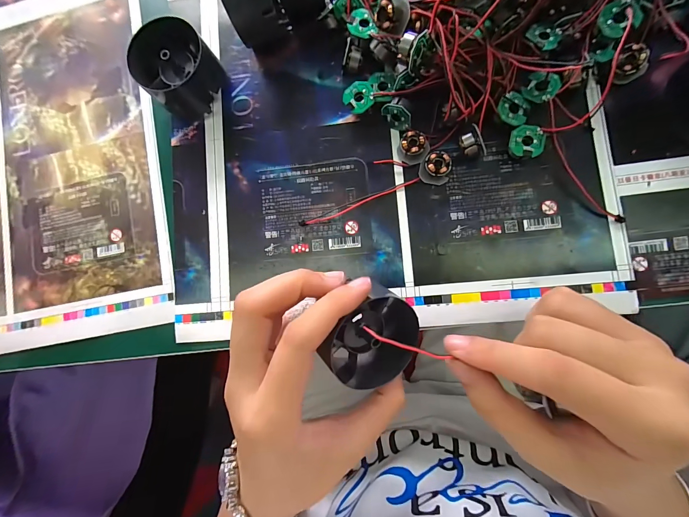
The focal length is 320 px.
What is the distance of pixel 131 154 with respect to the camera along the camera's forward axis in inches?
9.50

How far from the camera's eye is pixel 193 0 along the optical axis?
0.255 m

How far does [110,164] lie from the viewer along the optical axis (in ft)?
0.796

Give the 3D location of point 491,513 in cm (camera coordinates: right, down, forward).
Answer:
(9.9, 17.2, 21.3)

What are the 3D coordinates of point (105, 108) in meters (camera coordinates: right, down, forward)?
(-0.187, -0.117, 0.247)

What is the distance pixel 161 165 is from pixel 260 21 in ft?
0.403

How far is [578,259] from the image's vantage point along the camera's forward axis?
19.7cm

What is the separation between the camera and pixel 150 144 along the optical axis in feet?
0.790

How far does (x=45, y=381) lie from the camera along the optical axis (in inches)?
14.19

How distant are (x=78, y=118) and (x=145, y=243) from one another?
11.7 cm

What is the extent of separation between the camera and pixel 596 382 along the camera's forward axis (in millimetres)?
117

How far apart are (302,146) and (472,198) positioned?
0.123 metres

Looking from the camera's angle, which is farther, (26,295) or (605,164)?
(26,295)

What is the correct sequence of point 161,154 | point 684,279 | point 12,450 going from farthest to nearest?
point 12,450 → point 161,154 → point 684,279

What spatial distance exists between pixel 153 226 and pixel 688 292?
35.5 cm

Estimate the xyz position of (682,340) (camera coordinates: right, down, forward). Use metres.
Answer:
(0.370, 0.090, 0.346)

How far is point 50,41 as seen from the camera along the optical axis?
0.842 feet

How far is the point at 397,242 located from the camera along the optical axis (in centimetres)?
21.4

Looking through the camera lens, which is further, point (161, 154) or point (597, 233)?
point (161, 154)

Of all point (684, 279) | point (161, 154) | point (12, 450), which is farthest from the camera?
point (12, 450)

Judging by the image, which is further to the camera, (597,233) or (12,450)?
(12,450)

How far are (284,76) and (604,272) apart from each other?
252 mm

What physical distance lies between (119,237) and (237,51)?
0.165 meters
